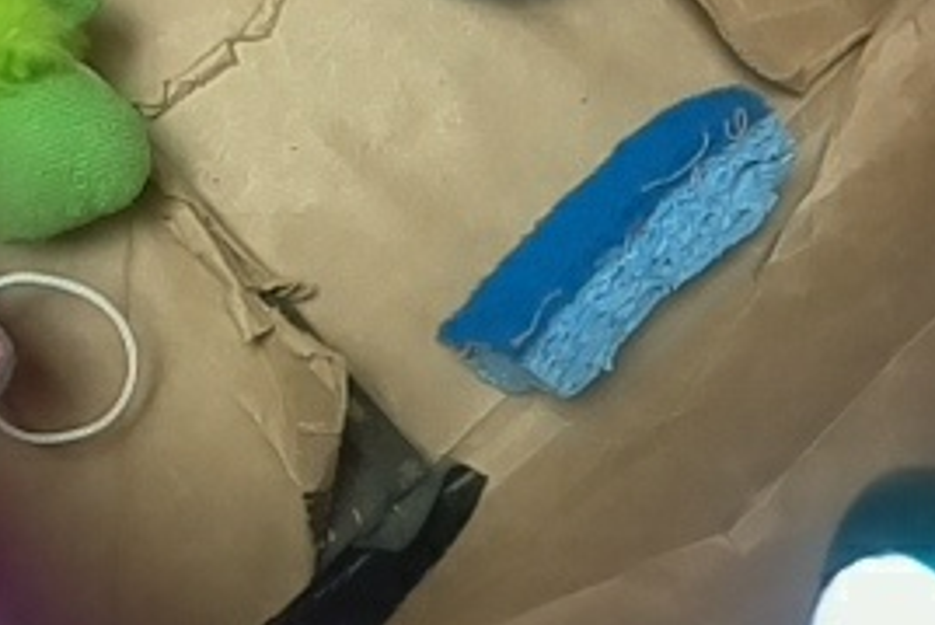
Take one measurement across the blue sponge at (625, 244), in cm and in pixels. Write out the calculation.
Actual span ≈ 2.8 cm
Edge pixels: (575, 190), (670, 292)
Span in the image = √((670 − 575)² + (292 − 190)²) = 139 px
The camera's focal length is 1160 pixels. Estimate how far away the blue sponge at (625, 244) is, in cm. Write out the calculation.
Depth = focal length × actual span / span in the image = 1160 × 2.8 / 139 = 23.4 cm
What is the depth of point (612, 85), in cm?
23.9
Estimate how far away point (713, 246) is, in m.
0.21
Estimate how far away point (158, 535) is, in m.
0.23
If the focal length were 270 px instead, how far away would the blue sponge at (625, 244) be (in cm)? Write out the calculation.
Depth = focal length × actual span / span in the image = 270 × 2.8 / 139 = 5.4 cm
